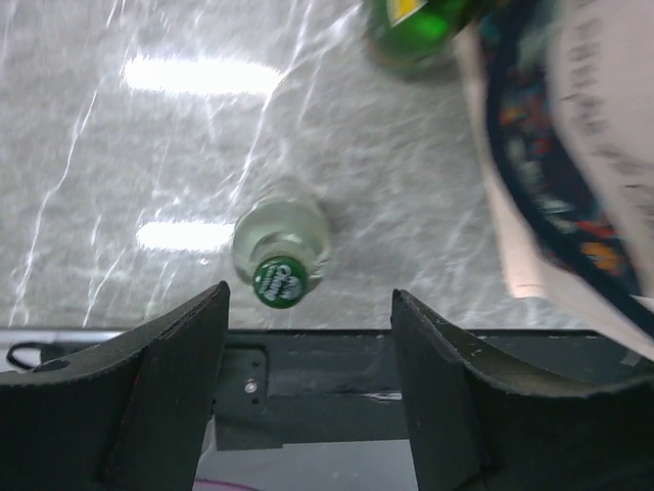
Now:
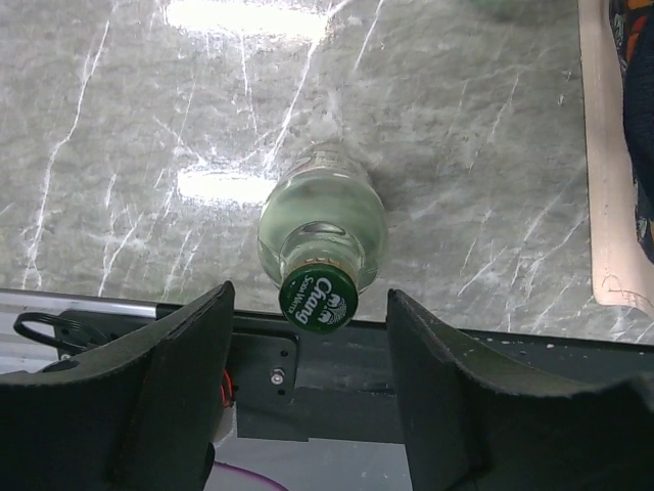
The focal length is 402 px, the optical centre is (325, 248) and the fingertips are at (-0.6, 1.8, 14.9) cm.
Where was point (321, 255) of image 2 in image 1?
[281, 252]
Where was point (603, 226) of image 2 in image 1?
[506, 234]
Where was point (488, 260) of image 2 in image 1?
[422, 268]
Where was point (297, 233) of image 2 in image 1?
[263, 242]
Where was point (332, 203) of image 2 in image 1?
[288, 218]
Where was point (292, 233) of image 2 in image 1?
[259, 242]
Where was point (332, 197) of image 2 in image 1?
[288, 215]
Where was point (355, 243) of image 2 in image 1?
[307, 247]
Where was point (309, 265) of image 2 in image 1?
[272, 257]
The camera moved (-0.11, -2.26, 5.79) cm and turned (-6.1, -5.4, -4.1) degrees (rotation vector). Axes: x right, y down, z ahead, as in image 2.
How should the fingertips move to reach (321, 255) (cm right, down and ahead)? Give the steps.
Match in image 1: (281, 252)
Lens distortion: small
With the camera's turn undone = (281, 252) rotated by (6.1, 5.4, 4.1) degrees = (320, 207)
Parallax in y = 207 − 255 = -48 px
Pixels from centre = 207 − 248 = -41 px
Depth = (focal length × move down − pixels from centre × move ahead) / parallax = (402 × (-2.26) − (-41) × 5.79) / (-48) = (-908.52 − (-237.39)) / (-48) = -671.13 / (-48) = 14.0 cm
Right of the camera = (x − centre x) × depth / focal length = (321 − 325) × 14.0 / 402 = -0.1 cm
Down from the camera = (y − centre y) × depth / focal length = (255 − 248) × 14.0 / 402 = 0.2 cm
Offset = (right, down, depth) − fingertips = (-0.1, 0.2, 14.0) − (-0.6, 1.8, 14.9) = (0.5, -1.6, -0.9) cm
Between the fingers? maybe
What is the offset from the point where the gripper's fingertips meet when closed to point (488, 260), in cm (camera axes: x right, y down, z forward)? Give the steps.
Match in image 1: (422, 268)
Lens distortion: small
With the camera's turn undone = (422, 268) rotated by (6.1, 5.4, 4.1) degrees = (463, 234)
Parallax in y = 234 − 260 = -26 px
Pixels from centre = 234 − 248 = -14 px
Depth = (focal length × move down − pixels from centre × move ahead) / parallax = (402 × (-2.26) − (-14) × 5.79) / (-26) = (-908.52 − (-81.06)) / (-26) = -827.46 / (-26) = 31.8 cm
Right of the camera = (x − centre x) × depth / focal length = (488 − 325) × 31.8 / 402 = 12.9 cm
Down from the camera = (y − centre y) × depth / focal length = (260 − 248) × 31.8 / 402 = 0.9 cm
Offset = (right, down, depth) − fingertips = (12.9, 0.9, 31.8) − (-0.6, 1.8, 14.9) = (13.5, -0.9, 16.9) cm
Between the fingers? no
